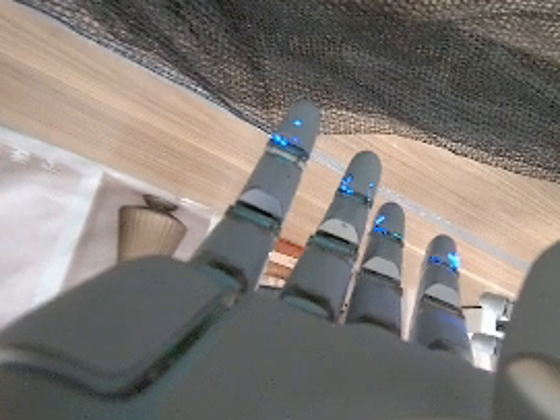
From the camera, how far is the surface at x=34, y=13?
Roughly 36.6 cm.
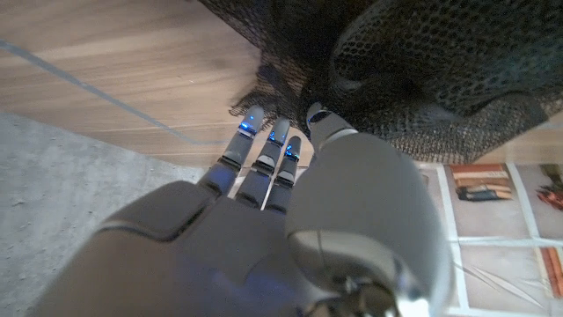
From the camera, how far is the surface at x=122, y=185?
Roughly 52.2 cm.
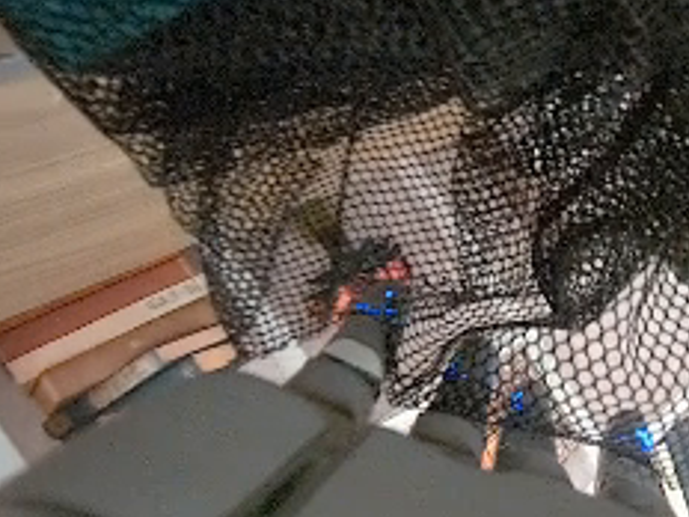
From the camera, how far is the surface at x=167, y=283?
Roughly 53.9 cm.
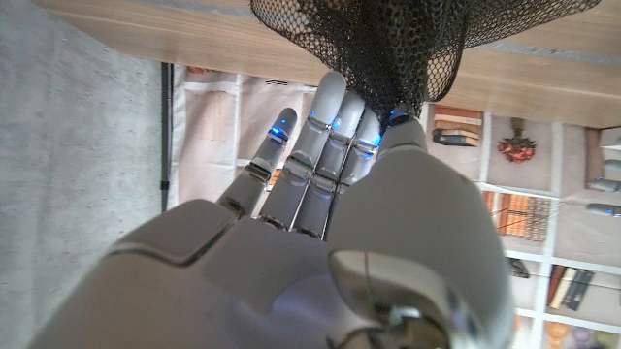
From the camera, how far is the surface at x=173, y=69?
Roughly 62.4 cm.
